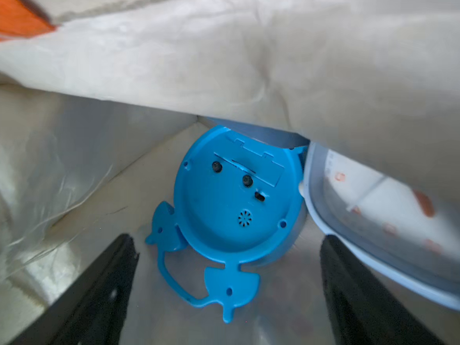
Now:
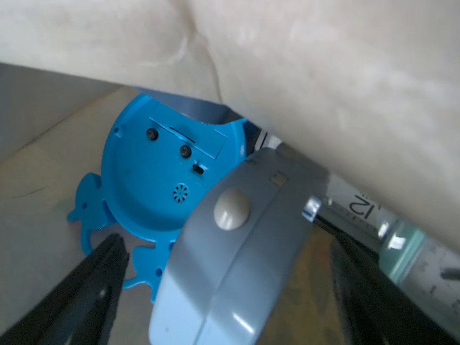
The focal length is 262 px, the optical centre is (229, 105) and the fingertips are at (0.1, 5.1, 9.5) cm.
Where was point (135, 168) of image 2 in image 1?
[203, 196]
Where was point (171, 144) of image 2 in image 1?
[234, 174]
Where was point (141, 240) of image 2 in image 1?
[211, 261]
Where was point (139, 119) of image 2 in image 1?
[205, 154]
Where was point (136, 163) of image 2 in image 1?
[203, 192]
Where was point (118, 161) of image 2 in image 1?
[188, 190]
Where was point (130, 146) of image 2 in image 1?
[197, 178]
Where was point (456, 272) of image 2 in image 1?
out of view
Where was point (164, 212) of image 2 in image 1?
[231, 236]
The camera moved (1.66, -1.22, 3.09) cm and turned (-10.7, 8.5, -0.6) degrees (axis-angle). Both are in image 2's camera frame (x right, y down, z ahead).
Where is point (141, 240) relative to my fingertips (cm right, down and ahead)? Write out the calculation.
In image 1: (211, 261)
Lens distortion: small
Without the rotation = (211, 261) rotated by (10.7, -8.5, 0.6) degrees = (173, 203)
Shift in y = 203 - 240 = -37 px
Pixels from centre = 203 - 105 = 98 px
Depth = (focal length · move down - pixels from centre · move ahead) / shift = (262 · (-1.22) - 98 · 3.09) / (-37) = (-319.64 - 302.82) / (-37) = -622.46 / (-37) = 16.8 cm
Right of the camera ≈ -5.7 cm
Down from the camera ≈ 8.1 cm
From the fingertips = (right, down, depth) - fingertips = (-5.7, 8.1, 16.8) - (0.1, 5.1, 9.5) = (-5.8, 3.0, 7.3) cm
Between the fingers? no
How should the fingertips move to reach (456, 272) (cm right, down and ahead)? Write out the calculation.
In image 1: out of view, so can't triangulate
Estimated depth ≈ 11.6 cm
Right of the camera ≈ 10.1 cm
Down from the camera ≈ 6.9 cm
From the fingertips = (right, down, depth) - fingertips = (10.1, 6.9, 11.6) - (0.1, 5.1, 9.5) = (10.0, 1.8, 2.1) cm
Between the fingers? no
